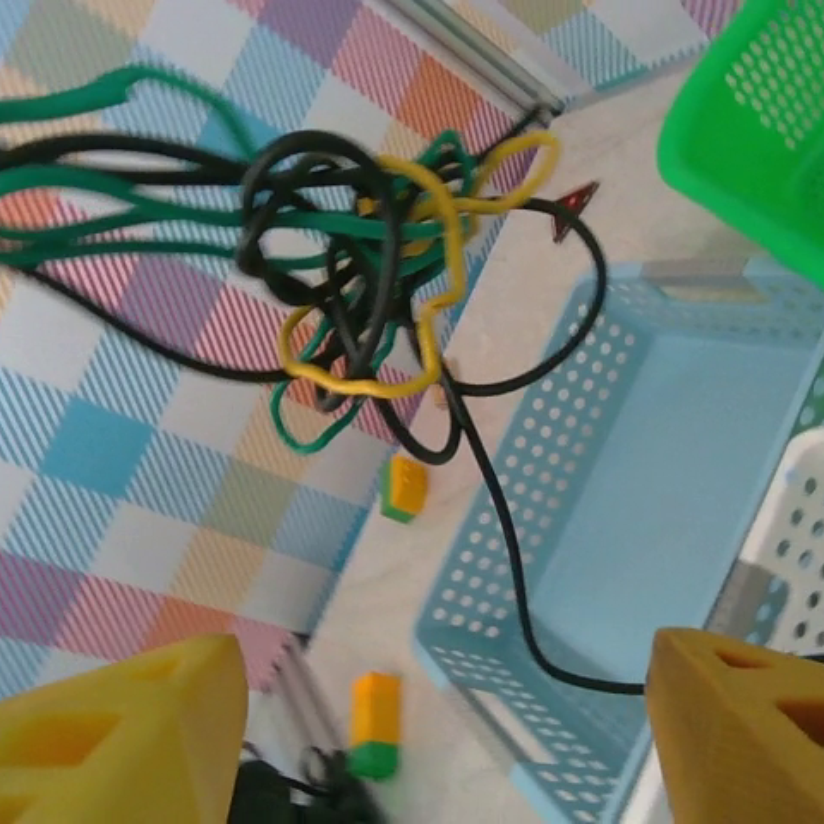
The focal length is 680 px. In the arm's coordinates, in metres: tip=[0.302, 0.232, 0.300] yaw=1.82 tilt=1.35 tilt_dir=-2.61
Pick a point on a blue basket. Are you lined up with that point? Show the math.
Blue basket: at (637, 459)
Where the gripper would land if it went straight down: right of the picture
Error right in the picture ≈ -0.125 m
Error up in the picture ≈ 0.263 m
Picture right, in the arm's axes = (cos(yaw), sin(yaw)) = (cos(1.82), sin(1.82)) = (-0.247, 0.969)
Picture up, in the arm's axes = (-sin(yaw), cos(yaw)) = (-0.969, -0.247)
Move = error right × picture right + error up × picture up = -0.125 × (-0.247, 0.969) + 0.263 × (-0.969, -0.247) = (-0.224, -0.186) m
Target = tip + move = (0.302, 0.232) + (-0.224, -0.186) = (0.078, 0.046) m
Distance to move = √((-0.224)² + (-0.186)²) = 0.291 m
Lined up (within 0.02 m)? 0.291 ≥ 0.02, so no
